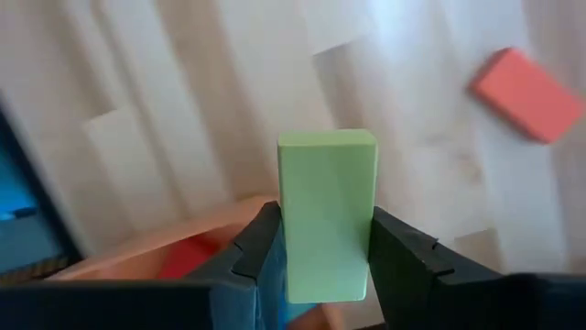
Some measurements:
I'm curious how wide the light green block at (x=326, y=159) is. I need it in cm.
2.7
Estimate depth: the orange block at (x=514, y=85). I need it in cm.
17.9
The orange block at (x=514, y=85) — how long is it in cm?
6.3
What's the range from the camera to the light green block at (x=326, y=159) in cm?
8.4
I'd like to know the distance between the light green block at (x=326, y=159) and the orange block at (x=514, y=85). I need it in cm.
16.3
